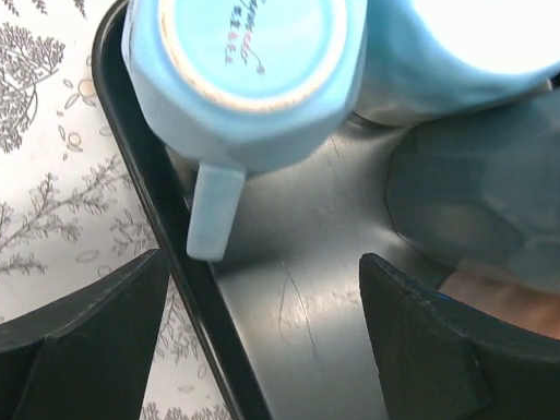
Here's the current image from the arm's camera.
**Which one is less deep in the scene, the light blue mug at (x=242, y=43) or the surface at (x=179, y=157)?**
light blue mug at (x=242, y=43)

**How far apart are the surface at (x=492, y=229) and the light blue mug at (x=242, y=43) in real space, point to point in centimeters? Digits only.**
10.7

**farther from camera: the surface at (x=403, y=385) or the surface at (x=45, y=146)?**
surface at (x=45, y=146)

**How far away does the surface at (x=312, y=9) sit from the point where this was shot in centimeters? Digits only.**
10.4

**Guess how far the surface at (x=321, y=86) is from the lens. Give it in centimeters. Digits only.**
10.7

**I'd like the distance from the camera to the surface at (x=492, y=229). Give it in centimeters. Digits only.**
15.1

**Is the surface at (x=55, y=265) more distant from the camera than 10 cm? Reply YES or NO.**
YES

